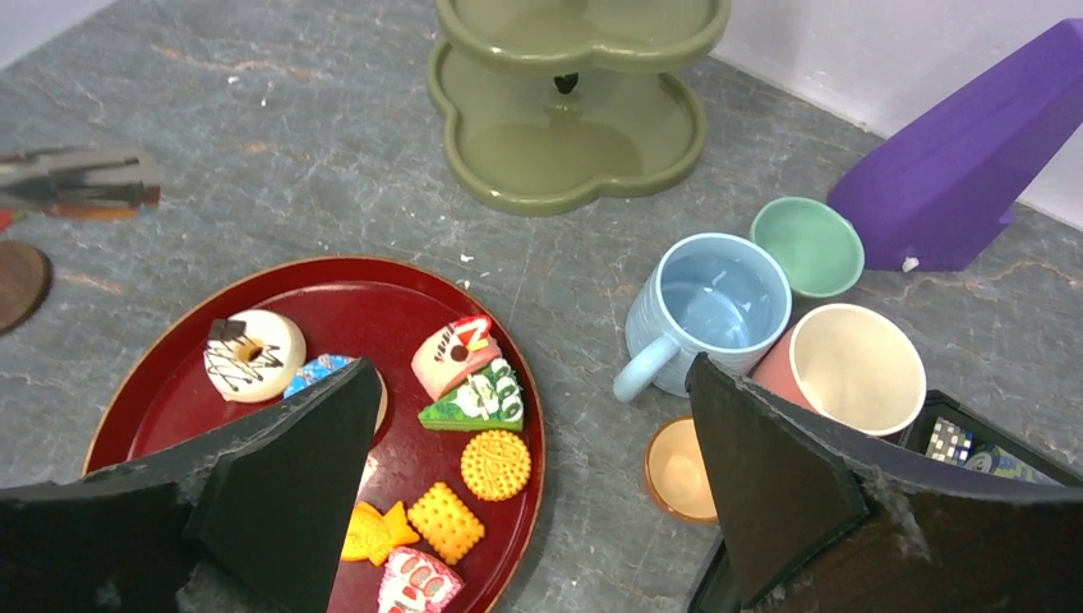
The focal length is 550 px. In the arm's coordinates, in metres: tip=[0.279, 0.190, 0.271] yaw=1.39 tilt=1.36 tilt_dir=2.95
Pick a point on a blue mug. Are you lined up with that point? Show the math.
Blue mug: pixel (708, 307)
Going straight down, the gripper lands at: (521, 503)
Error right in the image ~ 0.147 m
Error up in the image ~ 0.148 m
Image right, in the arm's axes = (cos(yaw), sin(yaw)) = (cos(1.39), sin(1.39)) = (0.180, 0.984)
Image up, in the arm's axes = (-sin(yaw), cos(yaw)) = (-0.984, 0.180)
Move = error right * image right + error up * image up = 0.147 * (0.180, 0.984) + 0.148 * (-0.984, 0.180) = (-0.119, 0.171) m
Goal = tip + move = (0.279, 0.190) + (-0.119, 0.171) = (0.160, 0.361) m
Distance to move = sqrt((-0.119)**2 + 0.171**2) = 0.208 m
Lined up (within 0.02 m)? 0.208 >= 0.02, so no
